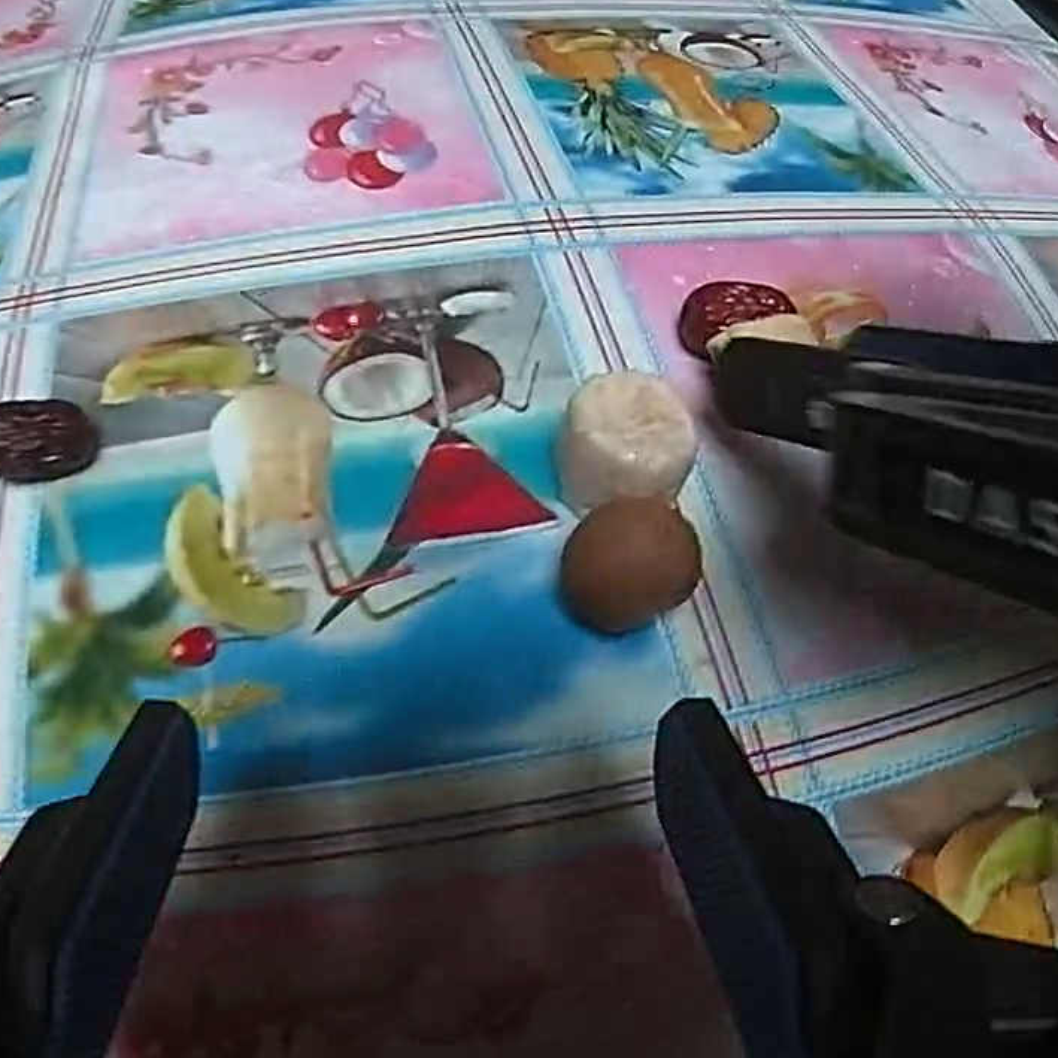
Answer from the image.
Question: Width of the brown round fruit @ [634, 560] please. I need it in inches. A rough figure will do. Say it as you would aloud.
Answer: one inch

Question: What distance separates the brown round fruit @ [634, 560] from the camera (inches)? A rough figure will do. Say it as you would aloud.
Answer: six inches

